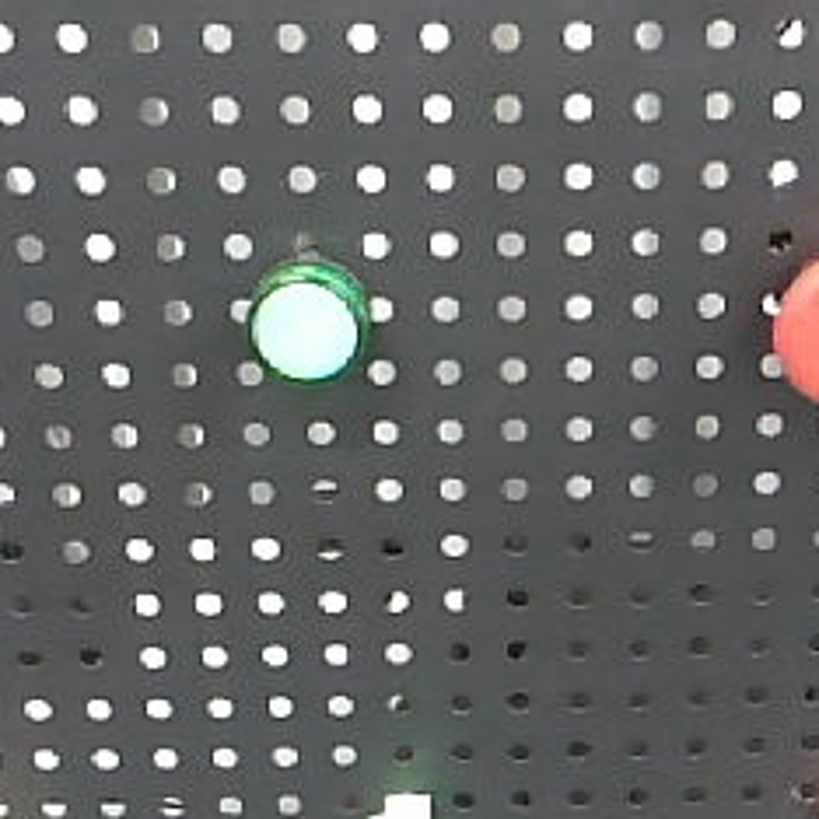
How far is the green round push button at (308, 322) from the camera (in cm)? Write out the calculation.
Opposite edges: (264, 278), (351, 365)
Physical size ≈ 2.8 cm
Size in the image = √((351 − 264)² + (365 − 278)²) = 123 px
Focal length ≈ 1720 px
Distance = focal length × physical size ÷ size in the image = 1720 × 2.8 ÷ 123 = 39.2 cm
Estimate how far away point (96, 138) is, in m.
0.388
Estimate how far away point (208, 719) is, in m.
0.455
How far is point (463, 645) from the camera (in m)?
0.450
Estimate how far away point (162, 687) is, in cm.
45.1
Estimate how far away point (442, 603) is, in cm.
44.5
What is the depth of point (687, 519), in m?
0.436
